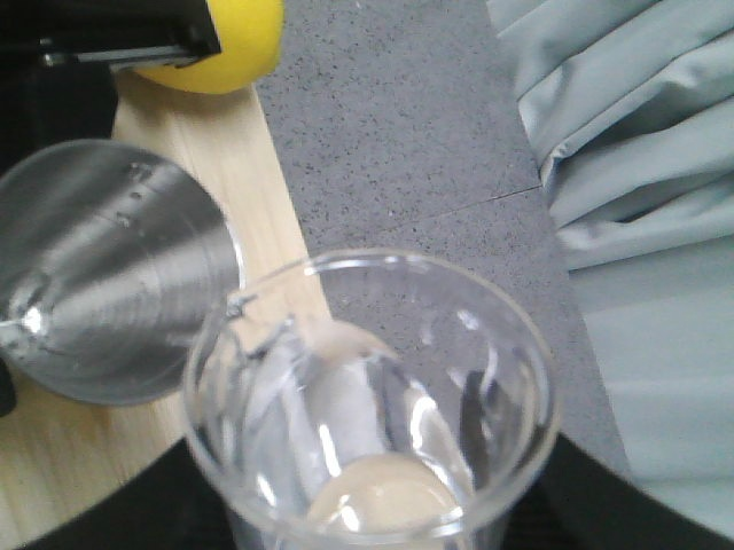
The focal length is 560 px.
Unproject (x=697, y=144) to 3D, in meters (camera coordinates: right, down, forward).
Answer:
(0.249, -0.090, 0.432)

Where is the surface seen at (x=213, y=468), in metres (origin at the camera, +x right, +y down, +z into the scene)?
(-0.022, 0.029, 0.079)

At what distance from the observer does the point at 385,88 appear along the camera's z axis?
389 mm

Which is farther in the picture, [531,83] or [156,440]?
[531,83]

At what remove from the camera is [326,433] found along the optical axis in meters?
0.11

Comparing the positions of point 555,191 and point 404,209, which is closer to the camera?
point 404,209

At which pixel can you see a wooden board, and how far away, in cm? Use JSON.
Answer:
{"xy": [247, 172], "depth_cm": 26.4}

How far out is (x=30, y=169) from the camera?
0.290ft

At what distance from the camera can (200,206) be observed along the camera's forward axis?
110mm

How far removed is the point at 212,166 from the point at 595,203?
0.37m

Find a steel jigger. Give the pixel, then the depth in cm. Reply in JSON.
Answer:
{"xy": [109, 276], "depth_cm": 11.2}

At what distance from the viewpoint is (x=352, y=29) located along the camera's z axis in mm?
376

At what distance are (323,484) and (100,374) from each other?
4.7 centimetres

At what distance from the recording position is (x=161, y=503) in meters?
0.07

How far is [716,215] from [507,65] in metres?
0.22

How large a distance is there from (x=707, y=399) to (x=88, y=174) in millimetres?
527

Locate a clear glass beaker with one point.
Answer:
(373, 401)

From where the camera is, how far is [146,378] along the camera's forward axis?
102mm

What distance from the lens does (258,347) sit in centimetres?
9.5

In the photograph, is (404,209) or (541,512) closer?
(541,512)
